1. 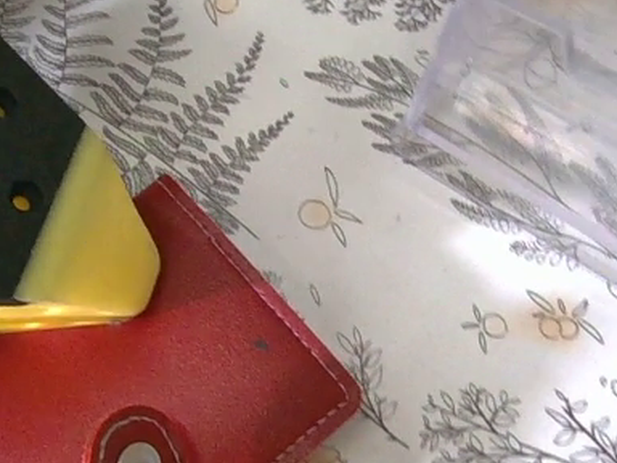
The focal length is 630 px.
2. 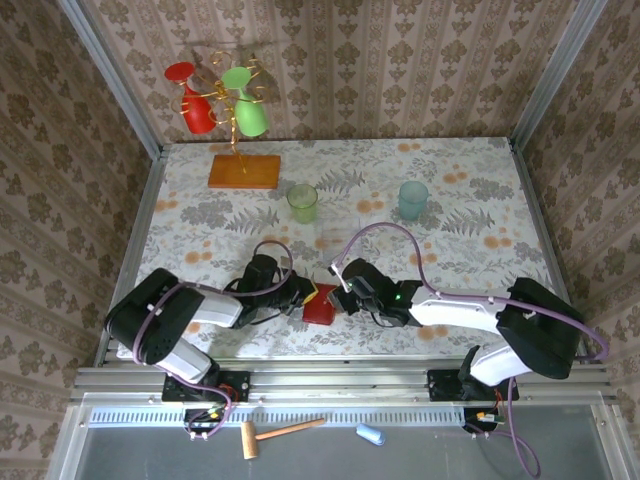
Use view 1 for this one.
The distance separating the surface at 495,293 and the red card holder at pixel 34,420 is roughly 4.4 in.
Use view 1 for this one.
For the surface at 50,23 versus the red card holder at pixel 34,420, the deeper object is the surface at 50,23.
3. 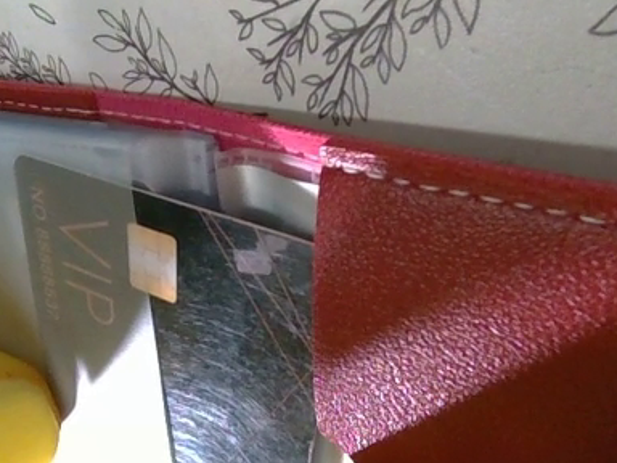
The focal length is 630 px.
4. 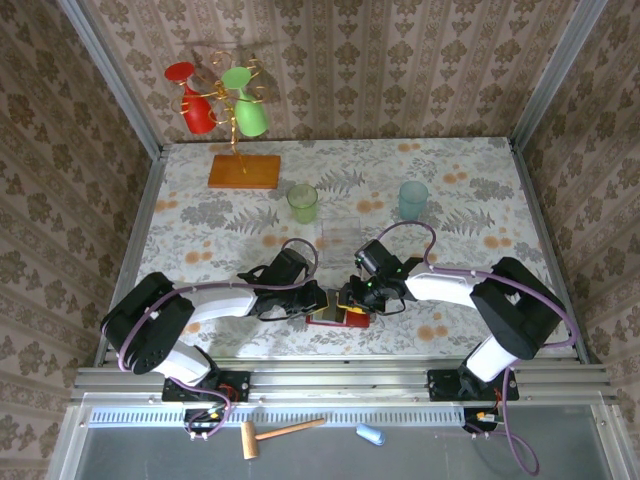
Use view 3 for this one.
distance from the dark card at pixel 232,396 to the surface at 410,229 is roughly 1.6 in
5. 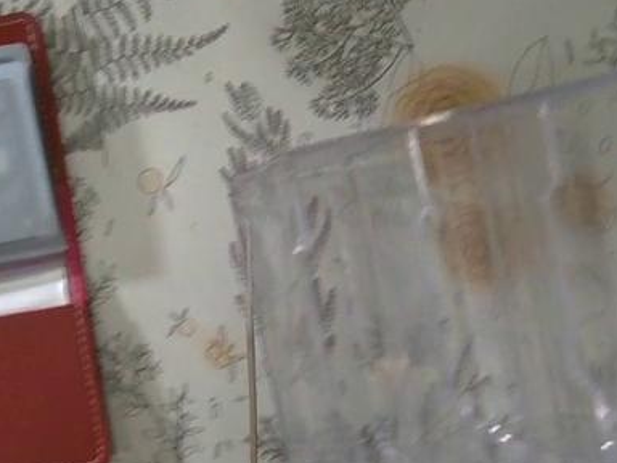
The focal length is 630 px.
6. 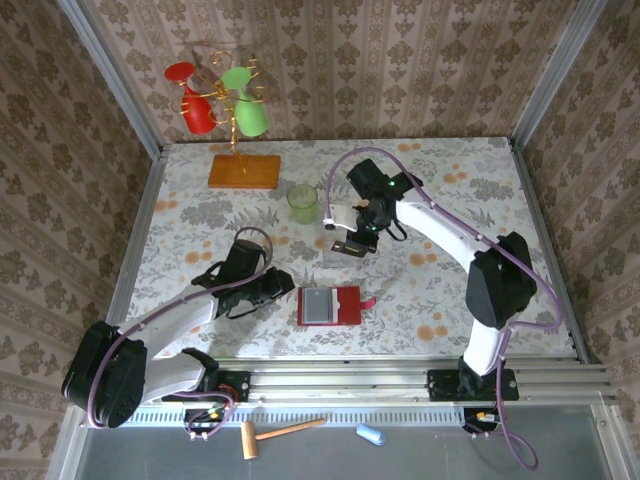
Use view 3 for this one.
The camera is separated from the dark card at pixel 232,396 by 3.7 in.
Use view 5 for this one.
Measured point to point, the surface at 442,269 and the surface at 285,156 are 2.6 in apart.
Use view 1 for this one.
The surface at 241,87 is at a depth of 7.1 in.
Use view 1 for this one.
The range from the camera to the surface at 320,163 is 6.8 in.
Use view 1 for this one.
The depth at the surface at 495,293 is 6.2 in.
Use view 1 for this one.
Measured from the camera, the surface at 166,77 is 7.2 in away.
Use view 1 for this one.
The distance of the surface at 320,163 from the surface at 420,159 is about 1.0 in.
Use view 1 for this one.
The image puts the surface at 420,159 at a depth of 6.7 in.
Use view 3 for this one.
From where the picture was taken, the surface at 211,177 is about 3.2 in away.
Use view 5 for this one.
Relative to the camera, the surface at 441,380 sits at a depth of 8.7 in.
